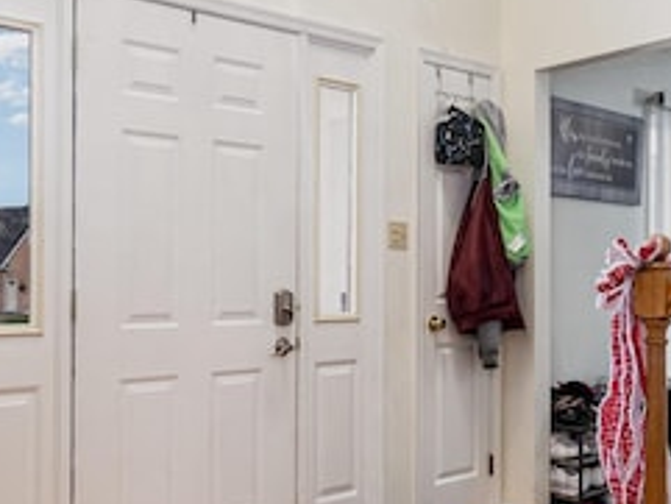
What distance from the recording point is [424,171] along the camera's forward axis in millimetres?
3518

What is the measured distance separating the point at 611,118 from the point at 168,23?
9.06ft

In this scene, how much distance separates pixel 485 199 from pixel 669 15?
98 centimetres

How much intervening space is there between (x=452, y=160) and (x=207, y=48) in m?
1.27

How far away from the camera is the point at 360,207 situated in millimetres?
3257

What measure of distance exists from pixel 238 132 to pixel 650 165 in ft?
9.66

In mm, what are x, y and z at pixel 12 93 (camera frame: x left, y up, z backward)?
(996, 484, -2322)

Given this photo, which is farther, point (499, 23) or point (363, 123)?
point (499, 23)

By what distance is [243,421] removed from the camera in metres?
2.85

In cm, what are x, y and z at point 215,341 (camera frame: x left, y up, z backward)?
(44, -32, -277)

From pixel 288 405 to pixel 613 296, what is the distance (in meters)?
1.27

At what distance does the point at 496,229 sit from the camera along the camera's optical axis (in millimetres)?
3659

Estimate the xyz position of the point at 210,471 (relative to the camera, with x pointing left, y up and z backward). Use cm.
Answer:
(46, -79, -275)

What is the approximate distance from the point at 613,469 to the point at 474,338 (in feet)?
4.87

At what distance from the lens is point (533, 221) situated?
377cm

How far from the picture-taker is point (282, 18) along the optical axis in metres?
3.00

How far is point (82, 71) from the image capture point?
2455 millimetres

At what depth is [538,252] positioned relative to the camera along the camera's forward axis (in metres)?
3.77

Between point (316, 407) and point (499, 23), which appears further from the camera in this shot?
point (499, 23)

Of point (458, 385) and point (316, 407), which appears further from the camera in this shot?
point (458, 385)

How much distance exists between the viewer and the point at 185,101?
272 centimetres
